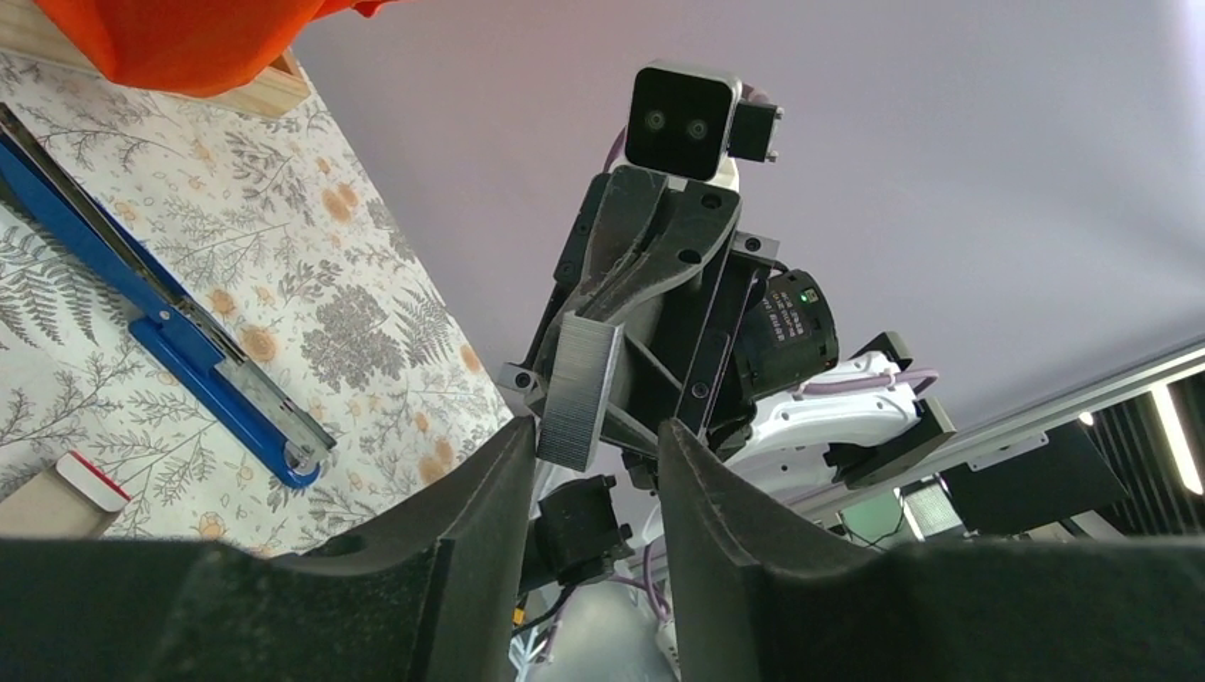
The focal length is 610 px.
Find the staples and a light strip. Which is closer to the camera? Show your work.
Staples: pixel (577, 411), depth ≈ 14.3 cm
Light strip: pixel (1173, 434), depth ≈ 164.5 cm
Compare the depths: 14.3 < 164.5
Closer to the camera: staples
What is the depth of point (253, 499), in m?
0.39
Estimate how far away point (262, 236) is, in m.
0.52
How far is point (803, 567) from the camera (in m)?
0.06
